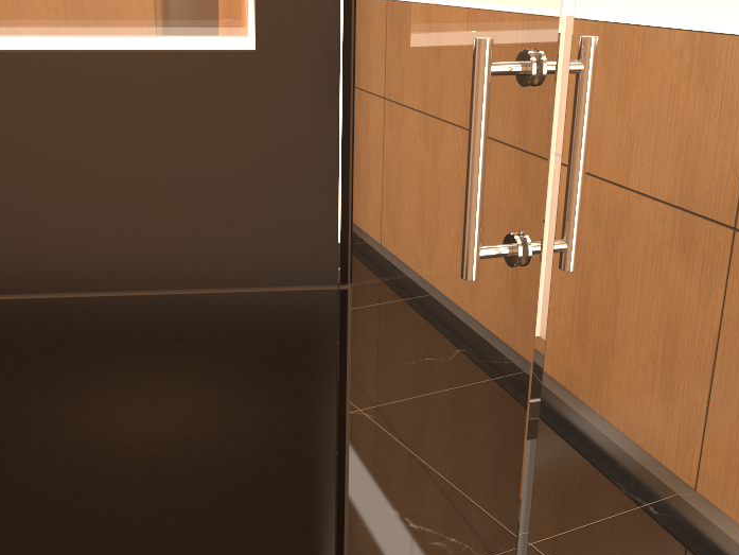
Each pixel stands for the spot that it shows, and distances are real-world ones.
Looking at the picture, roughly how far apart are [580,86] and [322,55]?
2.71 feet

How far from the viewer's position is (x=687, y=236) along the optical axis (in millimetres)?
2849

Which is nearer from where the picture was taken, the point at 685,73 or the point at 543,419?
the point at 685,73

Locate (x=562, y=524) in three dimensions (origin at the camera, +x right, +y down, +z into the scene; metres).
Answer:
(0.59, 0.76, 2.90)

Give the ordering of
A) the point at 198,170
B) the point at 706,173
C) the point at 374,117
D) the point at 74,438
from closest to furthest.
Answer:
the point at 374,117 → the point at 198,170 → the point at 74,438 → the point at 706,173

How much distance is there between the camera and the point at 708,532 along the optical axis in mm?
2886

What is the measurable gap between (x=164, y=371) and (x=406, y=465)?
65 cm

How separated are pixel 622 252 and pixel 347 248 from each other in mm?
1458

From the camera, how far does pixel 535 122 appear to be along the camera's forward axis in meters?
1.21

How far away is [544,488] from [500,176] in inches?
79.0

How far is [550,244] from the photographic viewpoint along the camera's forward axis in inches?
48.5

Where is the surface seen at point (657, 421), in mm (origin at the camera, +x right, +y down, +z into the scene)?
(930, 466, 3066)

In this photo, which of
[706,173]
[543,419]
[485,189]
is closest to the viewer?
[485,189]

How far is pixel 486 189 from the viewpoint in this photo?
1366 mm

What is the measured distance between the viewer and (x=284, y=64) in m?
1.94

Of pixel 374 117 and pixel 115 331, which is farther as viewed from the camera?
pixel 115 331

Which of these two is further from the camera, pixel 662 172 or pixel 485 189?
pixel 662 172

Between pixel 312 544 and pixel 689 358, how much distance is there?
1.32m

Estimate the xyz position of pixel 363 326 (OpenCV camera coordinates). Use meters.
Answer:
(-0.01, 0.10, 1.96)

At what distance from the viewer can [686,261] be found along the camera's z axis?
2.87 metres

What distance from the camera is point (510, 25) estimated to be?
4.12ft

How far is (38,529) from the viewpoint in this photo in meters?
2.19

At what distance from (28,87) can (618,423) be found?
227 cm
